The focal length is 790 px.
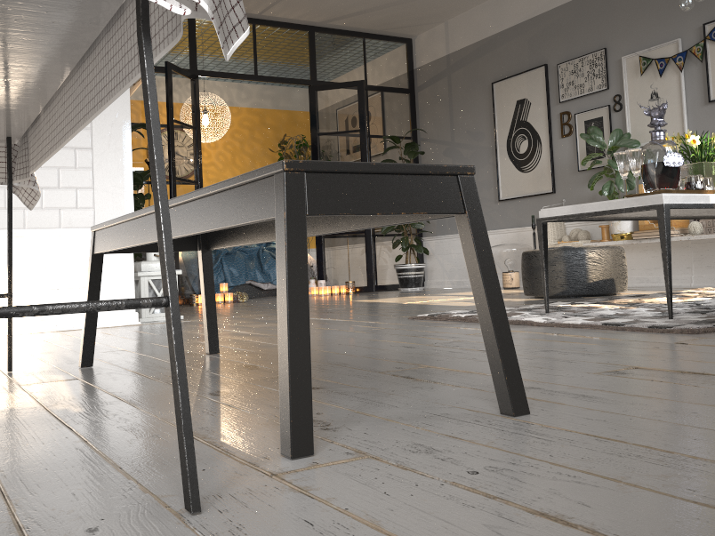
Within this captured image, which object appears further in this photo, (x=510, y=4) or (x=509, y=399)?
(x=510, y=4)

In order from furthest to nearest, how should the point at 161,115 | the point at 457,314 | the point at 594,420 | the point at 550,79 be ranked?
the point at 161,115
the point at 550,79
the point at 457,314
the point at 594,420

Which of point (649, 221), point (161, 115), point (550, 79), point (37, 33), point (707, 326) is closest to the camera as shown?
point (37, 33)

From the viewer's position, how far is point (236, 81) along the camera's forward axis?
36.0ft

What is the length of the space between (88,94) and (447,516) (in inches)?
47.3

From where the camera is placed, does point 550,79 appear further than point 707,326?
Yes

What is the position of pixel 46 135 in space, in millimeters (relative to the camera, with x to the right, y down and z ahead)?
(-837, -358, 2140)

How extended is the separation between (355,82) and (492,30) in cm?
157

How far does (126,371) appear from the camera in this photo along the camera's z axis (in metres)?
2.46

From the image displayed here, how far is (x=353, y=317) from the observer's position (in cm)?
440

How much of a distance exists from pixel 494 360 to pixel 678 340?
4.19 ft

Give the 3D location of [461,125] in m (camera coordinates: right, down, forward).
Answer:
(1.15, -1.56, 8.54)

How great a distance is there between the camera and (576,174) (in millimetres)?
7079

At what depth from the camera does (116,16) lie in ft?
4.66

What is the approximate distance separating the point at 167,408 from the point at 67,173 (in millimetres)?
3378

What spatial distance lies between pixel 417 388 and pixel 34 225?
349 cm

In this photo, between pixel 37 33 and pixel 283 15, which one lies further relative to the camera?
pixel 283 15

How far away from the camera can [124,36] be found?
1379mm

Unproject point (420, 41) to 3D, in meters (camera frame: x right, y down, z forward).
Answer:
(0.74, -2.68, 9.16)

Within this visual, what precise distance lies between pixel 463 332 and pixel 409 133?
6.42 meters

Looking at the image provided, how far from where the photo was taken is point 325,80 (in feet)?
28.7

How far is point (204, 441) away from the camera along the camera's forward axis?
1.35m

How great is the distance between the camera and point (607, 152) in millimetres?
6299
